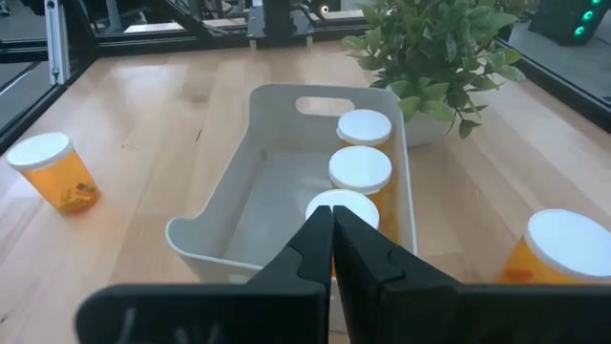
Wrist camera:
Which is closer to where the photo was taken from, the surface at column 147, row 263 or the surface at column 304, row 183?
surface at column 147, row 263
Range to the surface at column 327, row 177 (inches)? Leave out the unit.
12.9
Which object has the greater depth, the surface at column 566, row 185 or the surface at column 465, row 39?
surface at column 566, row 185
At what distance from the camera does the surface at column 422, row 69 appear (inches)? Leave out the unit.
11.5
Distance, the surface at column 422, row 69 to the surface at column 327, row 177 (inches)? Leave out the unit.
5.4
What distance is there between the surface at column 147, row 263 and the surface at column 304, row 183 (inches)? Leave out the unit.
6.2
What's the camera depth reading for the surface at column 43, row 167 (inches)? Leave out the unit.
10.2
